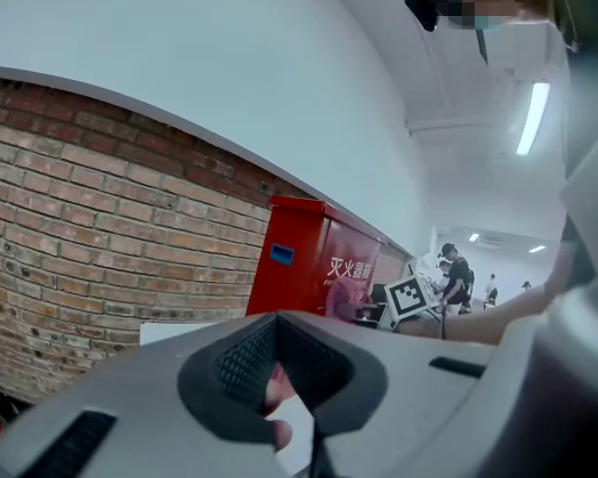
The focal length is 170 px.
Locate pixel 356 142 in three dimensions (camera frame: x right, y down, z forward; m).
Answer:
(0.356, -0.570, 0.927)

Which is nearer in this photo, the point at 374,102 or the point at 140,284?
the point at 140,284

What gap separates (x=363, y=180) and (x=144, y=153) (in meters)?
1.119

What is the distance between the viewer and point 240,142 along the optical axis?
0.464 metres

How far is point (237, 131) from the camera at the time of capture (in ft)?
1.480

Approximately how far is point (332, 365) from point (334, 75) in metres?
1.157

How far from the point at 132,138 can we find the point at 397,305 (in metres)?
0.805

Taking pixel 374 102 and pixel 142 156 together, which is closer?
pixel 142 156

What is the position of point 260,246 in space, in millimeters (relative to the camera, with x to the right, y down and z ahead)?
(-171, 37, 759)

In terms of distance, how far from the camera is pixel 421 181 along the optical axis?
2502 mm

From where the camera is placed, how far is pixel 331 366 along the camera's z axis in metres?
0.071

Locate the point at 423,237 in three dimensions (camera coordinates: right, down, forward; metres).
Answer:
(2.517, 0.008, 3.154)

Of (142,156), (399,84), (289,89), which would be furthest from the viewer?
(399,84)

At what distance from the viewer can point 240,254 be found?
69.5 centimetres

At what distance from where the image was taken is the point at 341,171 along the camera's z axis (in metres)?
0.860

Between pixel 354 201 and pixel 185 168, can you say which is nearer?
pixel 185 168

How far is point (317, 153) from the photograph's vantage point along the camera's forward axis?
2.336 ft

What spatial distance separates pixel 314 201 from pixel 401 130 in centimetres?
196.1

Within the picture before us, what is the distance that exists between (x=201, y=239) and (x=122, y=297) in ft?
1.161

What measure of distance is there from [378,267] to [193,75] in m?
2.126

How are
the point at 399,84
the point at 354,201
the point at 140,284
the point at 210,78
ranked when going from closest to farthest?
the point at 210,78 < the point at 140,284 < the point at 354,201 < the point at 399,84

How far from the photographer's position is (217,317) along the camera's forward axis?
2.173 feet

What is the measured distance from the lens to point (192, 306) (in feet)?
1.896
